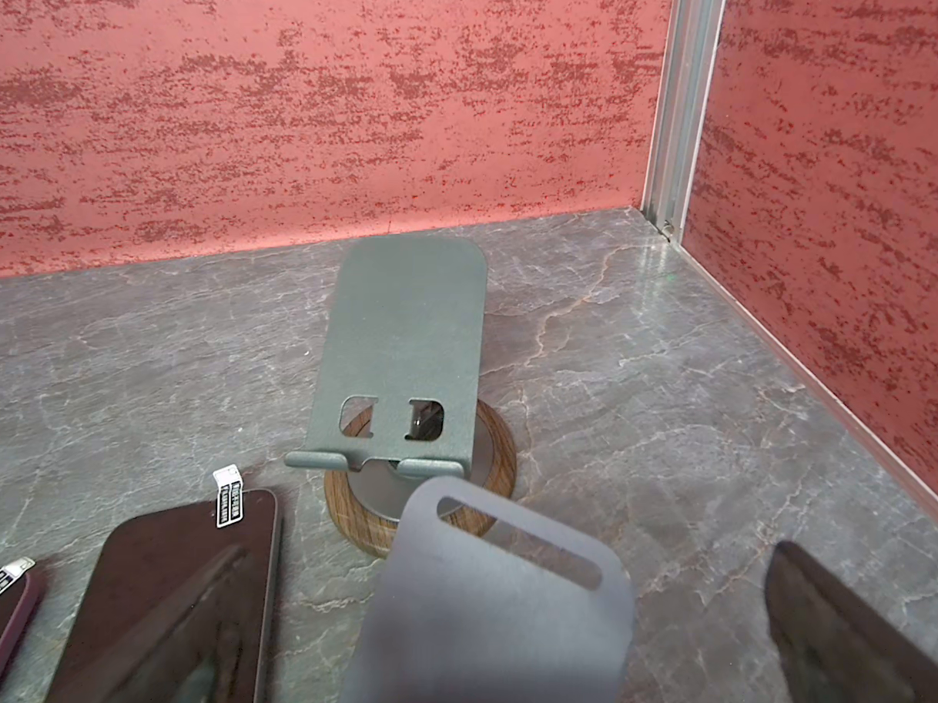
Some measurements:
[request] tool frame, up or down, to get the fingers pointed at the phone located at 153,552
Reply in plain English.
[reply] The gripper should go down.
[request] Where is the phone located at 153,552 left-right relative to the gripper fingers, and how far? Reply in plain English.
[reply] Just about 143 mm left.
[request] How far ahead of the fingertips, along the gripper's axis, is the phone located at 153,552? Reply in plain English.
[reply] About 85 mm, forward only.
